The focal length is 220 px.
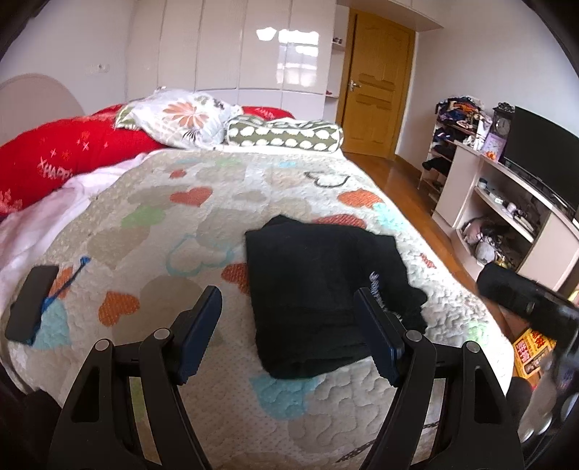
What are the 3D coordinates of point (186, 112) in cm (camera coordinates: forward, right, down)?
(66.7, -36.7, -45.5)

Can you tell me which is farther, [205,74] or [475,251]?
[205,74]

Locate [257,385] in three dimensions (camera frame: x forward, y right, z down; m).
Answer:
(0.164, -0.025, 0.130)

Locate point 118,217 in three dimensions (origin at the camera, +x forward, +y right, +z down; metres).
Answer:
(0.347, -0.331, -0.037)

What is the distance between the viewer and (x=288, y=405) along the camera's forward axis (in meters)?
0.150

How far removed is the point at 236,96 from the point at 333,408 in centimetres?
229.0

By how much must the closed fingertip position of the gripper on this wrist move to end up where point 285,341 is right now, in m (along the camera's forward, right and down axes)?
(0.037, -0.001, 0.050)

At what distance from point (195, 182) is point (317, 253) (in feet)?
1.216

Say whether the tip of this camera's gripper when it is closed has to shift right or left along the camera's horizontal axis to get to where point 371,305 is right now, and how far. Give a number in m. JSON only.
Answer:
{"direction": "right", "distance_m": 0.040}

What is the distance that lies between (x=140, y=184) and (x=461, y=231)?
5.905 ft

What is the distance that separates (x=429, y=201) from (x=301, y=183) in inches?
76.85

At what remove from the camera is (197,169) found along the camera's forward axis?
53.2 cm

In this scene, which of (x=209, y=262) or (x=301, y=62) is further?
(x=301, y=62)

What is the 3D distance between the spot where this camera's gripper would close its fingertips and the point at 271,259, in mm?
122

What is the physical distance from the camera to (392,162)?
2779 millimetres

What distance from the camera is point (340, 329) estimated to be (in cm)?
17.8

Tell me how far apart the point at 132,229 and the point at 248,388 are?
32.1 centimetres

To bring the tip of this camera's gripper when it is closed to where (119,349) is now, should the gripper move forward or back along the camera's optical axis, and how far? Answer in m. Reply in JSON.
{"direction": "back", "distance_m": 0.069}

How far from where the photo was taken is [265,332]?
18.3 centimetres

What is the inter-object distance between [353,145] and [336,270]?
2.973 metres

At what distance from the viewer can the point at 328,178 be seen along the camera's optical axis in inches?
21.33

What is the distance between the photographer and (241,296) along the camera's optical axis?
24.5 cm

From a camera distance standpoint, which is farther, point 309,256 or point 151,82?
point 151,82

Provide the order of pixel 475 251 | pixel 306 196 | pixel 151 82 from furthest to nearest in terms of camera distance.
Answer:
pixel 151 82, pixel 475 251, pixel 306 196

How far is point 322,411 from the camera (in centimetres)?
14.6

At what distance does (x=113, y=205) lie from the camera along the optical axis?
381 millimetres

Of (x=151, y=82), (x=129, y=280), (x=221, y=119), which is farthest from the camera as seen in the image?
(x=151, y=82)
